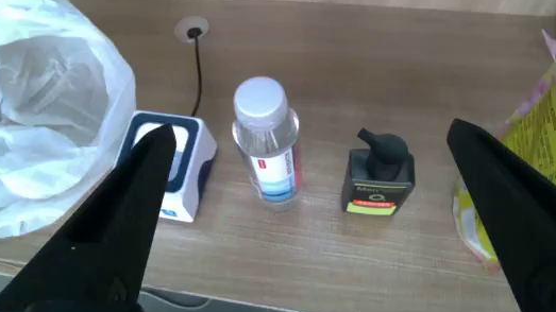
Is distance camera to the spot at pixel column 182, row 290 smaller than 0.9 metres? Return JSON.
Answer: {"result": true}
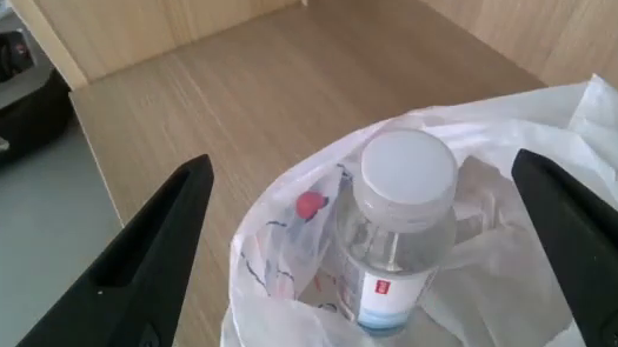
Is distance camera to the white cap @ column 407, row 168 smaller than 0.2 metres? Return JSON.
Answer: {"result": true}
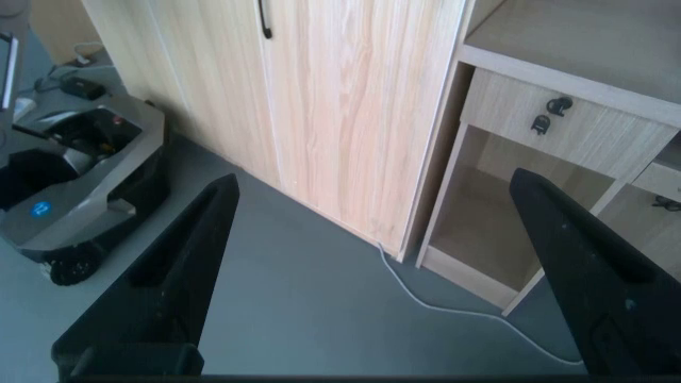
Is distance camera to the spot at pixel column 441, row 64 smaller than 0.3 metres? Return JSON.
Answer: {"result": false}
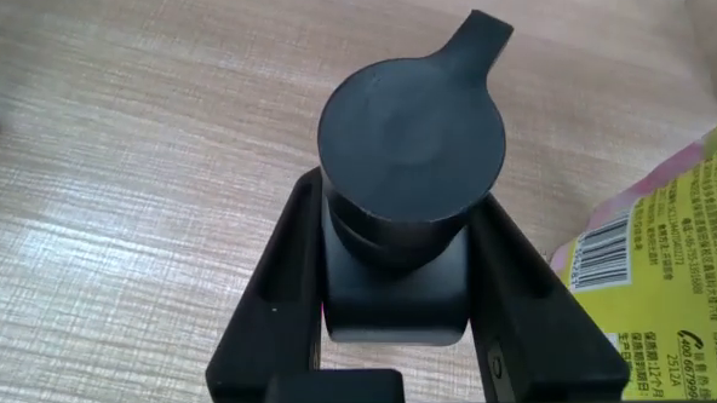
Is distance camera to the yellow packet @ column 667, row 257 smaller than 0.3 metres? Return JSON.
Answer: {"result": true}
